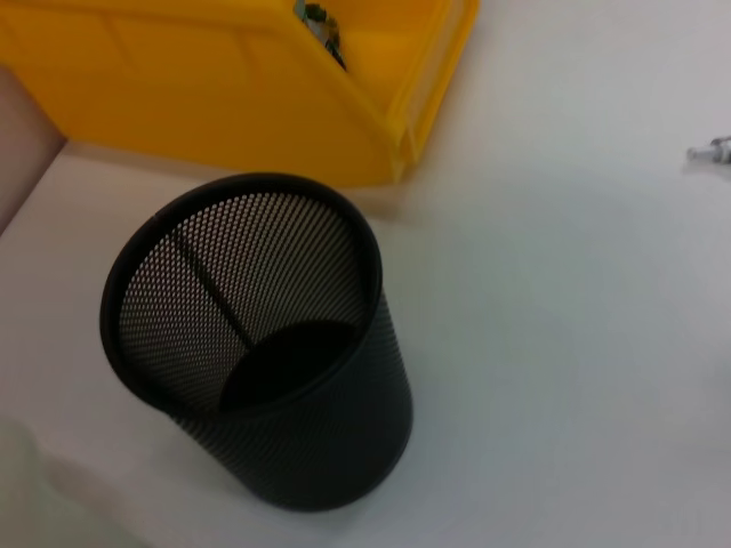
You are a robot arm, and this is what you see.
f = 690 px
- sensor-to-yellow trash can located at (229, 91) distance: 299 mm.
- sensor-to-spot at (687, 169) distance: 320 mm.
- sensor-to-spot at (85, 338) distance: 327 mm.
- sensor-to-spot at (631, 161) distance: 328 mm.
- sensor-to-spot at (209, 401) distance: 268 mm.
- sensor-to-spot at (340, 39) distance: 399 mm.
- the spot at (366, 522) vs the spot at (619, 180) closest: The spot at (366, 522).
- 3D dist the spot at (619, 180) to the spot at (366, 522): 190 mm.
